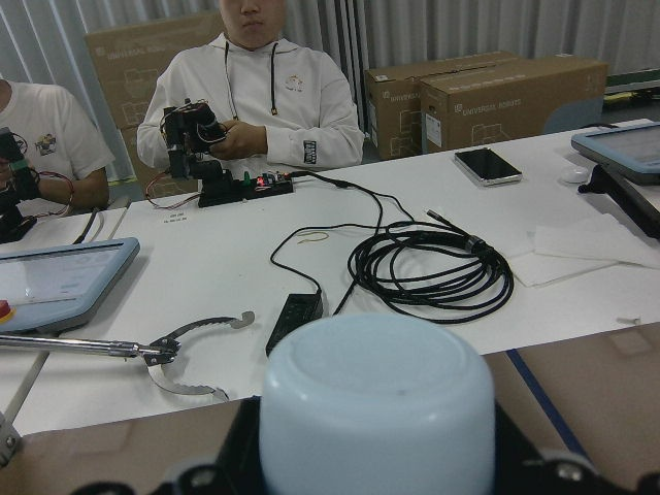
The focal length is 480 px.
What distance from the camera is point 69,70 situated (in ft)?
9.301

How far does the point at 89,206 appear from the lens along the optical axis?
1.304 metres

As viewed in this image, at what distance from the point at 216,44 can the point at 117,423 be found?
3.680 feet

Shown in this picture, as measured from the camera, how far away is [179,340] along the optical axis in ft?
2.065

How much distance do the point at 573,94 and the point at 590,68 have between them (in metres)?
0.144

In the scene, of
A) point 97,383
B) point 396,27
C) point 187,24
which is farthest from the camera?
point 396,27

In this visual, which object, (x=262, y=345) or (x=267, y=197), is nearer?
(x=262, y=345)

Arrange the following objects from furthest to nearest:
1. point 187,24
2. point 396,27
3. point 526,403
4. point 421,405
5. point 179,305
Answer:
point 396,27 > point 187,24 > point 179,305 > point 526,403 > point 421,405

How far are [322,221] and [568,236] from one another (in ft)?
1.321

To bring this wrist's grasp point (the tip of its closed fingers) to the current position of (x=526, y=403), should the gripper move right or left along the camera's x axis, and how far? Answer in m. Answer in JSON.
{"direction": "right", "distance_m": 0.148}

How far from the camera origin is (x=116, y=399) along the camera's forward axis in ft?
1.824

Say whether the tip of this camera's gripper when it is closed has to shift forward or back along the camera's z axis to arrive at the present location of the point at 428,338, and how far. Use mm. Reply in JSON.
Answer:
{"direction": "back", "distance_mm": 35}

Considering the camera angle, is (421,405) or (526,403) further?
(526,403)

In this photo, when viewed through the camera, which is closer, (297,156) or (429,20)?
(297,156)

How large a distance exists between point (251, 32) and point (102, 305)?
83.5 cm

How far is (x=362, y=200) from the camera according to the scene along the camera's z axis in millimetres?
917

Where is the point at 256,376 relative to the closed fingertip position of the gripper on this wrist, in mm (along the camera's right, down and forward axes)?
(-100, 94, 401)

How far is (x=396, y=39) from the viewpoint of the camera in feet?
9.913

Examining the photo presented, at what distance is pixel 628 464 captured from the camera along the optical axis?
0.340 metres

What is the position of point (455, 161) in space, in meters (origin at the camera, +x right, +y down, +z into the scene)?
(0.261, -0.183, 1.016)

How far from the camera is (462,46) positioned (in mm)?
3110

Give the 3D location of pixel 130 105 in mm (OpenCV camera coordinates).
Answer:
(-1071, -754, 2545)

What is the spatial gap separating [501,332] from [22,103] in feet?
4.190

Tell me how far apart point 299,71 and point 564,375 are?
109.2cm

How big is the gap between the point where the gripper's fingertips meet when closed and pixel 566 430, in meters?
0.281

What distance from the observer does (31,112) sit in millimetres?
1226

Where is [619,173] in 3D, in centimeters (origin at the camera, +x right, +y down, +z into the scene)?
(50.8, -13.1, 84.7)
